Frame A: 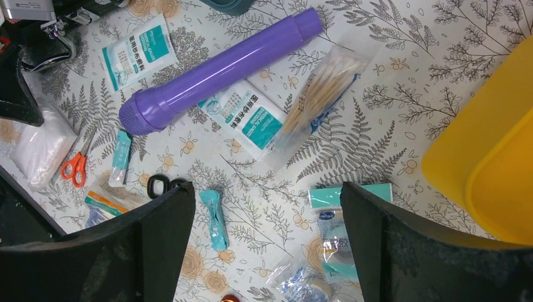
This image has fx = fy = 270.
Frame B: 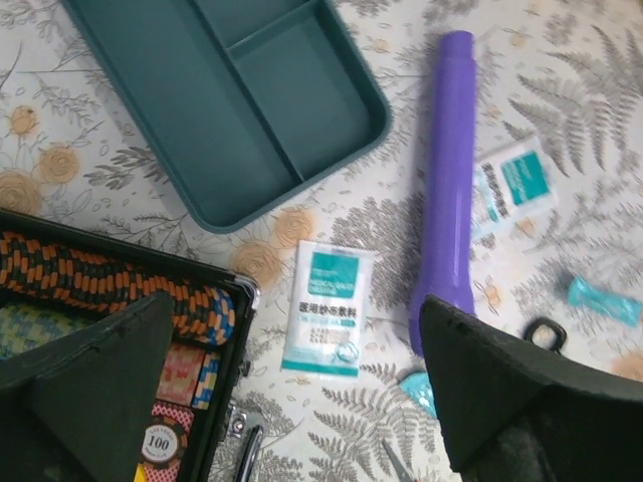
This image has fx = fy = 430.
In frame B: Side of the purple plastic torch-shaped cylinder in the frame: right.
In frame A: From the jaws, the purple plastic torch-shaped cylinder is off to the left as seen in the photo.
